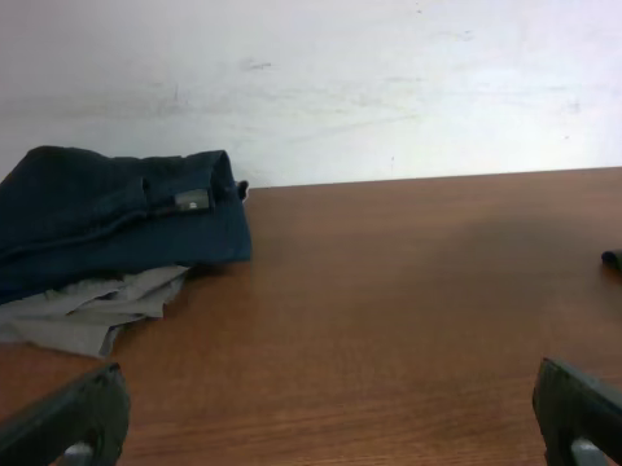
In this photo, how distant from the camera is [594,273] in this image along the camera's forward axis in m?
0.400

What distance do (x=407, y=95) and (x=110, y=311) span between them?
446mm

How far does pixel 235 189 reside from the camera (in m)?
0.480

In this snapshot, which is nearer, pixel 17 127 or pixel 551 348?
pixel 551 348

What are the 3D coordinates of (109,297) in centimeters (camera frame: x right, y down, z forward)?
(-17.0, 5.4, 36.5)

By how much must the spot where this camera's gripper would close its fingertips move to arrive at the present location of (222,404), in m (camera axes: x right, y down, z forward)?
(-0.066, 0.087, 0.203)

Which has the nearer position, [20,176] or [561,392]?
[561,392]

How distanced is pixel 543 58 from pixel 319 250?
409 mm

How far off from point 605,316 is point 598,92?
1.280 ft

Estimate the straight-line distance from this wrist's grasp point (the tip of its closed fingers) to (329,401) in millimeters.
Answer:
215

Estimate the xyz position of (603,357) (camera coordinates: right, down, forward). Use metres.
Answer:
(0.225, 0.096, 0.308)

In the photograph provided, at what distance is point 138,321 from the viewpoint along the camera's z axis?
0.381 metres

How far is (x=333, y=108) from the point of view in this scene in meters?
0.575

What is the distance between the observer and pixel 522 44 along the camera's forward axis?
1.778 feet

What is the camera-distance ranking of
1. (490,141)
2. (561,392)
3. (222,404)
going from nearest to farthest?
1. (561,392)
2. (222,404)
3. (490,141)

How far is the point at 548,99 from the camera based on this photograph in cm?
57.9

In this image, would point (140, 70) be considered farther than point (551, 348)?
Yes

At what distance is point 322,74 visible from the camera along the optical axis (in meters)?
0.554

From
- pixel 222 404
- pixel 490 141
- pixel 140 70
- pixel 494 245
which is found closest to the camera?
pixel 222 404

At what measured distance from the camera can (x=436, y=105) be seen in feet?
1.898

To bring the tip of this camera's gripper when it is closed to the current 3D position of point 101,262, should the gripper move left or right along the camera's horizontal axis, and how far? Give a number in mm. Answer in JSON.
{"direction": "left", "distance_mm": 176}

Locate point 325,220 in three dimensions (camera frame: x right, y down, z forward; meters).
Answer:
(0.019, -0.015, 0.525)

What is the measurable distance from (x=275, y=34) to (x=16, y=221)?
35.4cm

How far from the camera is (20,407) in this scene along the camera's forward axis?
30.8 centimetres

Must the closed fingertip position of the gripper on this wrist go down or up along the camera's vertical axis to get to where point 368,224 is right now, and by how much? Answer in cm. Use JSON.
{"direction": "up", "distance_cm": 4.4}

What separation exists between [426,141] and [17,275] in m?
0.506

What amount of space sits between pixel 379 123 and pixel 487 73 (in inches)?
6.36
